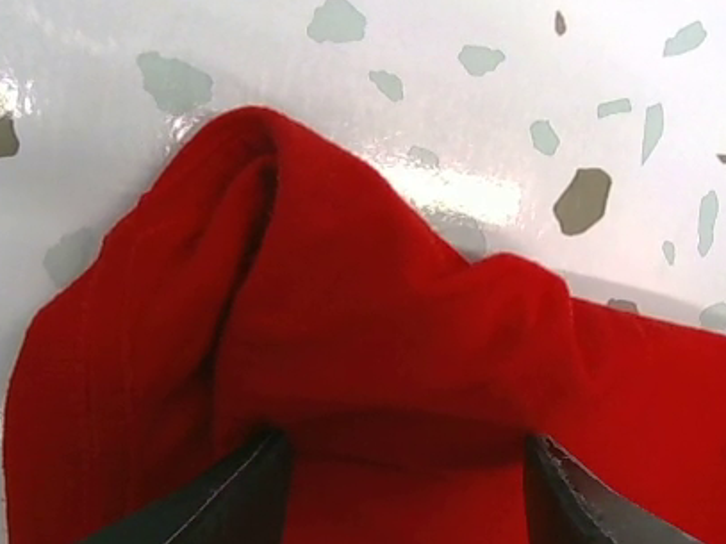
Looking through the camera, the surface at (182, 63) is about 13.6 cm away.
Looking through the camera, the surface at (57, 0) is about 12.8 cm away.
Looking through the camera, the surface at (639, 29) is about 17.0 cm away.
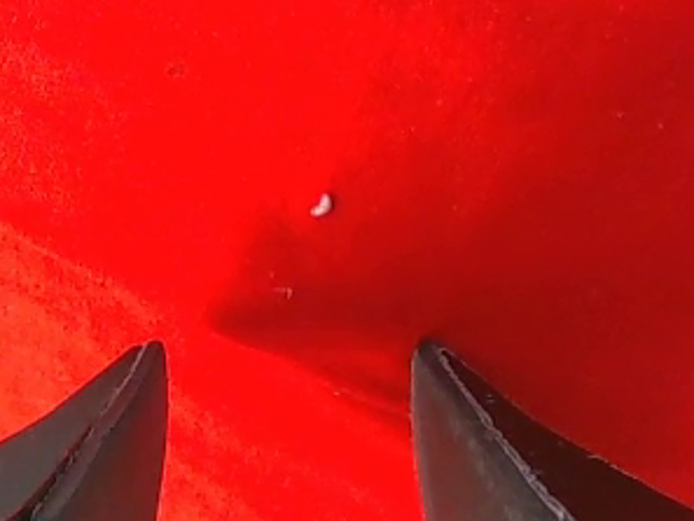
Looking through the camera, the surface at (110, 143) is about 14.4 cm away.
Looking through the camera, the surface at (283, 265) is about 14.5 cm away.
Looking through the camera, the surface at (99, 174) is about 14.9 cm away.
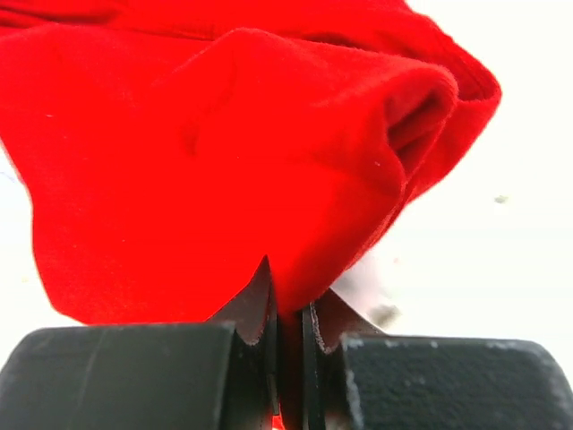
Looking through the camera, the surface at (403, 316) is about 19.3 cm away.
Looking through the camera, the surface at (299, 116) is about 12.2 cm away.
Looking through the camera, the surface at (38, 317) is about 31.2 cm away.
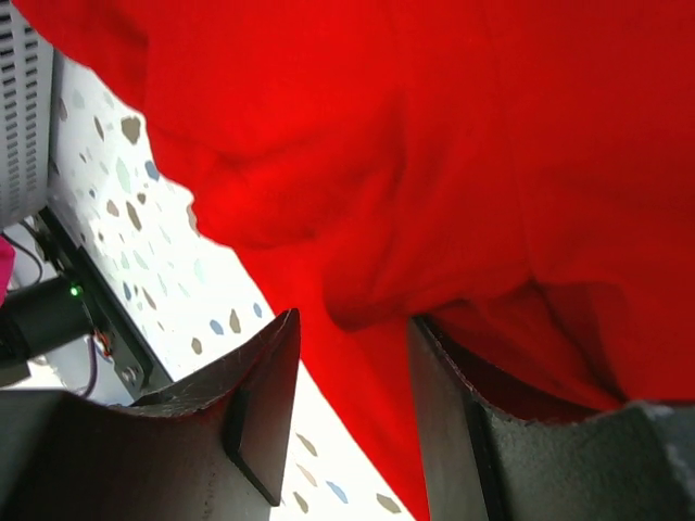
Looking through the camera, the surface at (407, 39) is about 10.1 cm away.
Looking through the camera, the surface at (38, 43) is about 23.2 cm away.
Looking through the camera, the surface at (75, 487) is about 3.7 cm away.
